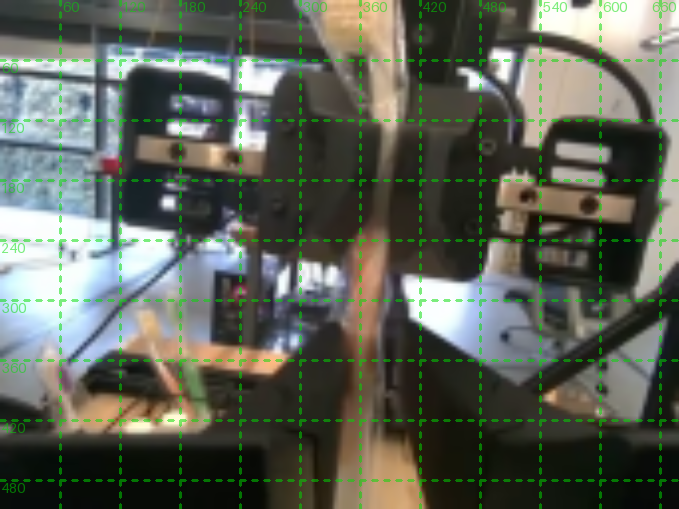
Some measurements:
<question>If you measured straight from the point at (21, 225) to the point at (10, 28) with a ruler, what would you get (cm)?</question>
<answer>186 cm</answer>
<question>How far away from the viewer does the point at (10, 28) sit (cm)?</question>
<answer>425 cm</answer>
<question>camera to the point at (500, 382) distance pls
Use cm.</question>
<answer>7 cm</answer>
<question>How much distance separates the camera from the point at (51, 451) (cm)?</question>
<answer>3 cm</answer>
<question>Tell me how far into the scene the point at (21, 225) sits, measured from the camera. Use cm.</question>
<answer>434 cm</answer>
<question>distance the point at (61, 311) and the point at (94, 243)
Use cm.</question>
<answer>153 cm</answer>
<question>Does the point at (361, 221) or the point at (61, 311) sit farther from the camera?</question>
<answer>The point at (61, 311)</answer>
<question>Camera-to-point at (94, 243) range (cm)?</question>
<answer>420 cm</answer>
